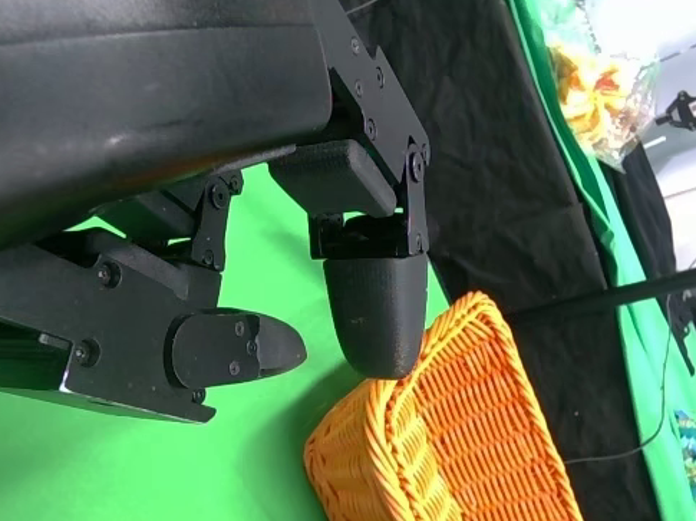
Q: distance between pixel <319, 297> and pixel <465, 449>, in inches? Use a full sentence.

The 3D distance between pixel <319, 297> and pixel <465, 449> comes to 6.4 in.

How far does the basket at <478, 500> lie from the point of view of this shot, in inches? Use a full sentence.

The distance from the camera to the basket at <478, 500> is 16.6 in.

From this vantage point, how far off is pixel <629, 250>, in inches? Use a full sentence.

In this image, the depth of pixel <629, 250> is roughly 33.4 in.

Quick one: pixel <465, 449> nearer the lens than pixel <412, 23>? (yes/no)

yes

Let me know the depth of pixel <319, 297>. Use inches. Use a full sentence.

In camera coordinates, pixel <319, 297> has a depth of 15.3 in.

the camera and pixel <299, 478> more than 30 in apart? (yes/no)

no

